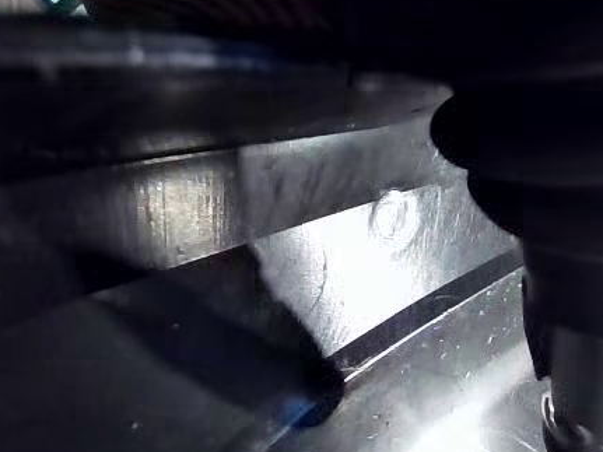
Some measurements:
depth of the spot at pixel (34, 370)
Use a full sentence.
The camera is separated from the spot at pixel (34, 370) by 0.084 m.
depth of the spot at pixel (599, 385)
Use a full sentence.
The camera is separated from the spot at pixel (599, 385) by 0.074 m.
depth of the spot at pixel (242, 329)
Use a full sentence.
The camera is separated from the spot at pixel (242, 329) by 0.105 m.
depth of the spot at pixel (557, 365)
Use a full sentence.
The camera is separated from the spot at pixel (557, 365) by 0.079 m.
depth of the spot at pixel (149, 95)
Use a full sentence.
The camera is separated from the spot at pixel (149, 95) by 0.066 m.
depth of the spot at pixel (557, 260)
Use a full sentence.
The camera is separated from the spot at pixel (557, 260) by 0.061 m.
